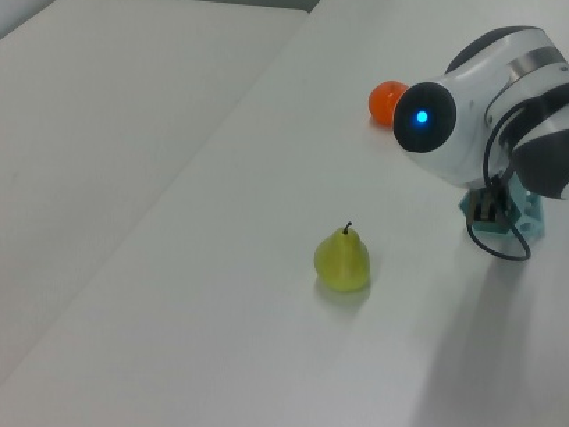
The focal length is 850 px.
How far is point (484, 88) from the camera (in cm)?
80.0
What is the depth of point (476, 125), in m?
0.820
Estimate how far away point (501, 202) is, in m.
1.056
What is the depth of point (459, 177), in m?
0.898
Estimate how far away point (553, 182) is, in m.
0.787
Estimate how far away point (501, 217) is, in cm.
104.5
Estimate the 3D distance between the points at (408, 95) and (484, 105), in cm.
7.4
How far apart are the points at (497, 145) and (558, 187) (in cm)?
11.9
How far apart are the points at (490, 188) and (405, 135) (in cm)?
21.4
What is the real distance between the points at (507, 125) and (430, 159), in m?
0.079
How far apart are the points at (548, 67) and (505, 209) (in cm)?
29.9
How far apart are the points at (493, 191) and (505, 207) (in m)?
0.060
